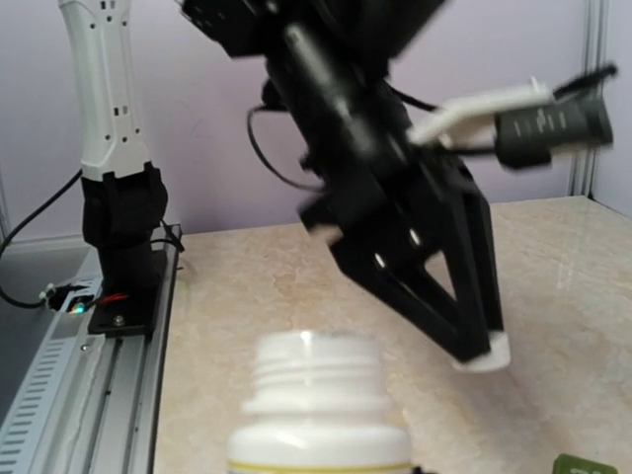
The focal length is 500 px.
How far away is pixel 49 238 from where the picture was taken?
2.418 ft

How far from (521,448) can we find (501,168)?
0.637 m

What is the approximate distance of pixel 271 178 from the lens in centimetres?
80.1

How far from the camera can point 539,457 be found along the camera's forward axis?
0.321 meters

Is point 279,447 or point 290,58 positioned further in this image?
point 290,58

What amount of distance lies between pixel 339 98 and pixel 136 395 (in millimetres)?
303

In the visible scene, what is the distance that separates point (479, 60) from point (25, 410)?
2.605 ft

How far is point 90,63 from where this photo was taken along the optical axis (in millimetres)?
438

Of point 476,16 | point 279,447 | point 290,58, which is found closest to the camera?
point 279,447

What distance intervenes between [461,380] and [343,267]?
0.226 m

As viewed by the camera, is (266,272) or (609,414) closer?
(609,414)

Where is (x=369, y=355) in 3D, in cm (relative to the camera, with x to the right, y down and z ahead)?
(1.0, 2.0, 8.3)

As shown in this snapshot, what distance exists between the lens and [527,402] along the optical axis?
1.236 feet

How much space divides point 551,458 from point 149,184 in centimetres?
44.5

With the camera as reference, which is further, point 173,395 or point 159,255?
point 159,255

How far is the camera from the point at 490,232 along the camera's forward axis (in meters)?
0.260

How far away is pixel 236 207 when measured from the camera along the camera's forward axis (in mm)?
808

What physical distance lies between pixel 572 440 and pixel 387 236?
24.0 cm

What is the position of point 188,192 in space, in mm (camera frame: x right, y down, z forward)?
(-194, -71, 783)

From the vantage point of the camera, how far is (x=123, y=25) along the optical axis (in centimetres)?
45.3

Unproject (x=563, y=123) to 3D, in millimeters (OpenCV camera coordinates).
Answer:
(109, -49, 202)

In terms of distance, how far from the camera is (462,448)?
337mm

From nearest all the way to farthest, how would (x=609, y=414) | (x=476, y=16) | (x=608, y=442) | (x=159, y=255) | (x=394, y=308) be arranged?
(x=394, y=308) < (x=608, y=442) < (x=609, y=414) < (x=159, y=255) < (x=476, y=16)
